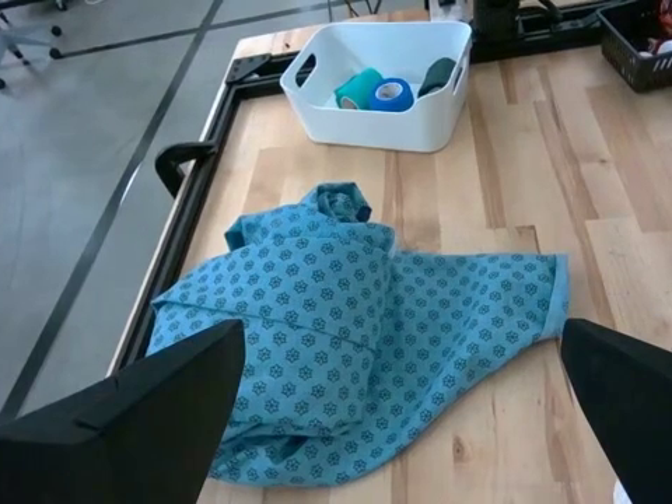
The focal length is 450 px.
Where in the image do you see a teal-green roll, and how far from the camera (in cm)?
(361, 91), 51.6 cm

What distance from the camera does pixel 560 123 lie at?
1.542 feet

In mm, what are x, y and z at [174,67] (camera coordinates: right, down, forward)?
(-902, -1033, 2599)

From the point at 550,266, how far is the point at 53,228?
2116 mm

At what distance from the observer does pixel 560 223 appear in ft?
1.304

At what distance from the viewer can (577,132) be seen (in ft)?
1.498

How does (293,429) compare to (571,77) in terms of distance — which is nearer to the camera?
(293,429)

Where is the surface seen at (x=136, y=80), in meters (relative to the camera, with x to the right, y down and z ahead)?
(-1.117, -0.965, 2.618)

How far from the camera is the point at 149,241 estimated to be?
1.777 metres

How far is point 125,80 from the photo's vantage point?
2.648m

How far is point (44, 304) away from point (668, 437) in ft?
6.538

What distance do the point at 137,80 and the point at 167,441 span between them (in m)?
2.932

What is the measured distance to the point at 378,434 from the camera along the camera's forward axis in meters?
0.323

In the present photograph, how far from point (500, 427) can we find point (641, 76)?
390 millimetres

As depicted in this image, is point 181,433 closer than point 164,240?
Yes

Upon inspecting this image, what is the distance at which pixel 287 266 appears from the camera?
0.335m

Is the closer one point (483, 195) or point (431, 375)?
point (431, 375)

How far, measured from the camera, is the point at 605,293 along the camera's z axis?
348 millimetres

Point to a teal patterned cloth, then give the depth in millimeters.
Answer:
(361, 336), 330 millimeters
